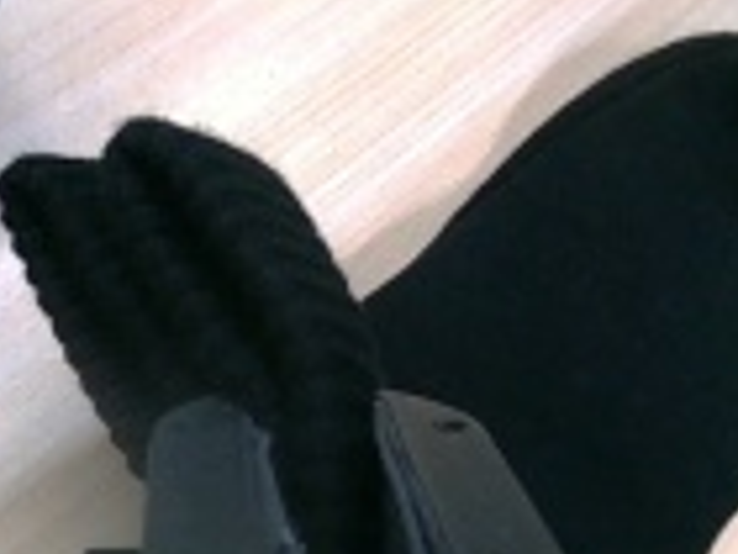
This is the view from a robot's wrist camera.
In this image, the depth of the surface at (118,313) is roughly fourteen centimetres.
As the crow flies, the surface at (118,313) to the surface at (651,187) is fourteen centimetres.
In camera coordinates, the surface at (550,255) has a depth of twenty-three centimetres.
